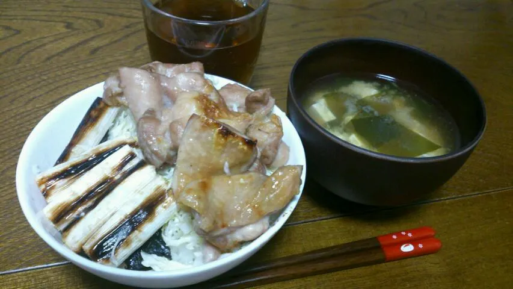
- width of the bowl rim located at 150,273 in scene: 12.6 cm.
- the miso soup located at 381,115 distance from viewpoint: 37.1 cm.
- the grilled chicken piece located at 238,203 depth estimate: 29.5 cm.
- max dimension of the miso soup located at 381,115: 10.1 cm.
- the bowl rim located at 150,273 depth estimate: 26.6 cm.
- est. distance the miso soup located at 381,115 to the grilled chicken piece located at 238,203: 12.7 cm.
